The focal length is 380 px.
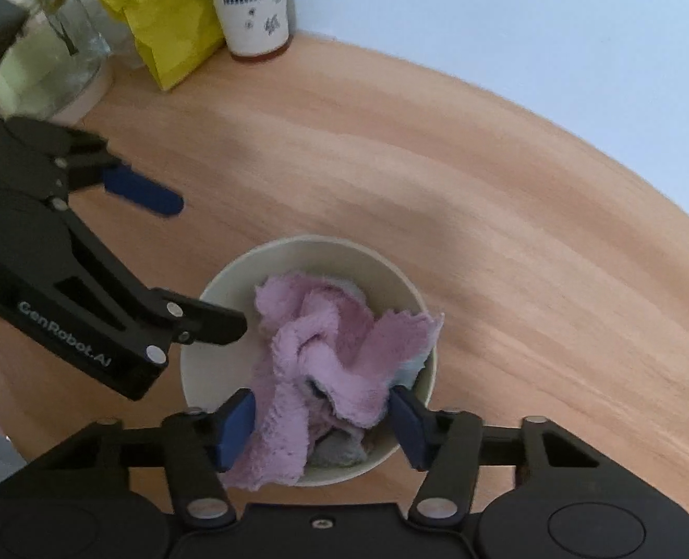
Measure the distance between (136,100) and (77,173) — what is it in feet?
0.870

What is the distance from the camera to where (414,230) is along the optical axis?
27.9cm

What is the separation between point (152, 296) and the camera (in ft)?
0.499

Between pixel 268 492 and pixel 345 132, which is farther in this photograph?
pixel 345 132

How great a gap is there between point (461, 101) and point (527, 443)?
13.31 inches

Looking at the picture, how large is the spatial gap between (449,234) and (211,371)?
0.185m

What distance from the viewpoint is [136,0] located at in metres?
0.286

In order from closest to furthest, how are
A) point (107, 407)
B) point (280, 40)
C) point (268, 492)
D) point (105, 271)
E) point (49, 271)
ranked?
point (49, 271), point (105, 271), point (268, 492), point (107, 407), point (280, 40)

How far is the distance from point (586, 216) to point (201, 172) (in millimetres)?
323

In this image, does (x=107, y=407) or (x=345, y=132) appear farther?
(x=345, y=132)

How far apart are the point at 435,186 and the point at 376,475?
210 millimetres

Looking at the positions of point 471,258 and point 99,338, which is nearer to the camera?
point 99,338

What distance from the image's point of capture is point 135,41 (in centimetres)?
31.7

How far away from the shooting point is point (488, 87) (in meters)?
0.338

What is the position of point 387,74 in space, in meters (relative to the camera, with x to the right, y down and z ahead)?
(0.044, -0.204, 0.354)

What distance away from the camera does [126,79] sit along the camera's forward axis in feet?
1.256

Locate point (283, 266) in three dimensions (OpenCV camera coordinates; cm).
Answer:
(-3.4, -0.7, 22.0)

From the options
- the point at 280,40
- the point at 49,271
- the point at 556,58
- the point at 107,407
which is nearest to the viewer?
the point at 49,271

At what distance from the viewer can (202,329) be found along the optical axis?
180mm

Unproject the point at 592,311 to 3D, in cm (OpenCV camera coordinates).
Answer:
(18.4, 2.0, 25.0)

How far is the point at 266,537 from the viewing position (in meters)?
0.048

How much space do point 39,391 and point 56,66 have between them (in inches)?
15.10

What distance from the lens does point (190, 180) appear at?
30.5 centimetres
